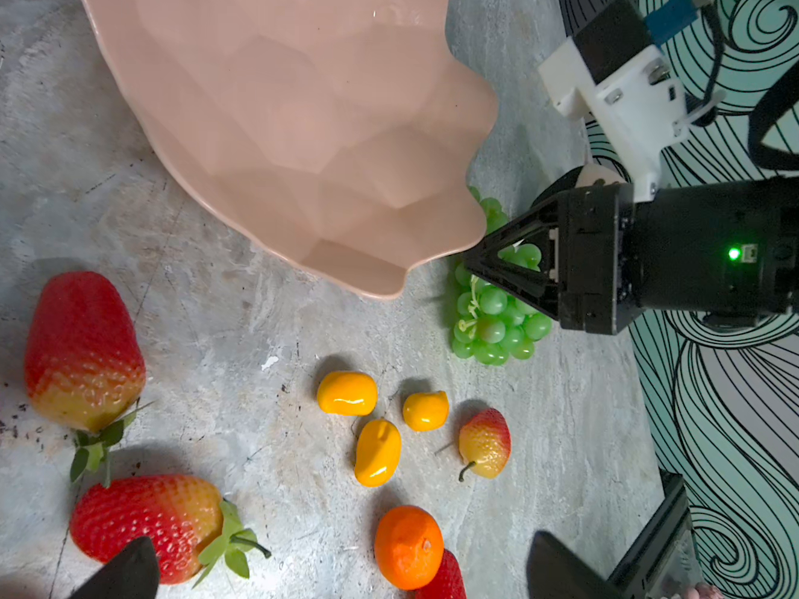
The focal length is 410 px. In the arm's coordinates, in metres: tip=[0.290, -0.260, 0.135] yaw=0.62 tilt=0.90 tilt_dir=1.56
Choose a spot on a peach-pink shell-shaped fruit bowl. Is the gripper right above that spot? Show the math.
Peach-pink shell-shaped fruit bowl: pixel (306, 104)
Where the gripper would land: (205, 486)
Gap right in the picture ≈ 0.054 m
Gap up in the picture ≈ 0.210 m
Picture right, in the arm's axes = (cos(yaw), sin(yaw)) = (cos(0.62), sin(0.62)) = (0.814, 0.581)
Picture up, in the arm's axes = (-sin(yaw), cos(yaw)) = (-0.581, 0.814)
Move = gap right × picture right + gap up × picture up = 0.054 × (0.814, 0.581) + 0.210 × (-0.581, 0.814) = (-0.078, 0.202) m
Target = tip + move = (0.290, -0.260) + (-0.078, 0.202) = (0.212, -0.058) m
Distance to move = √((-0.078)² + 0.202²) = 0.217 m
Lined up (within 0.02 m)? 0.217 ≥ 0.02, so no
